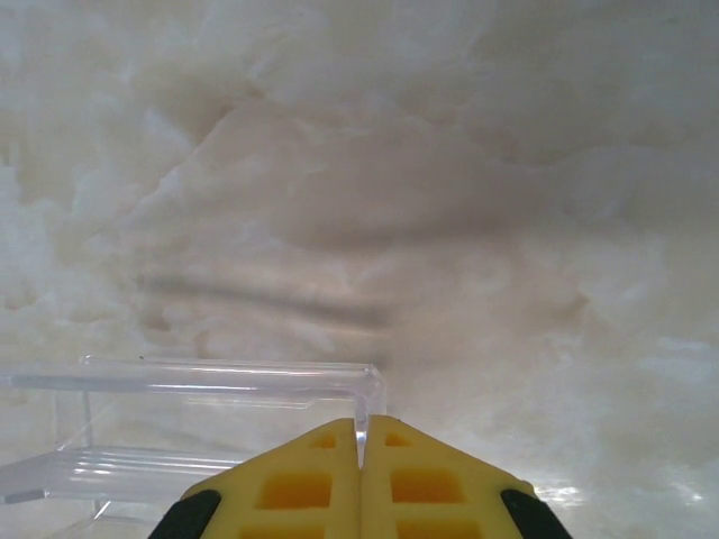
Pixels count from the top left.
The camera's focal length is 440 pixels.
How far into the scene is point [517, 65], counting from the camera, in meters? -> It's 0.133 m away.
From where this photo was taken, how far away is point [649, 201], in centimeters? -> About 12.9 cm.
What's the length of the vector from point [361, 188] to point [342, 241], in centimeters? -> Looks like 2.0 cm.
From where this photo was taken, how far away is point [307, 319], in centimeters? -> 16.2 cm from the camera.
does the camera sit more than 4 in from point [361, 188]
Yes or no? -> yes
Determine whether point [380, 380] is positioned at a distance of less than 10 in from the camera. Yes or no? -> yes
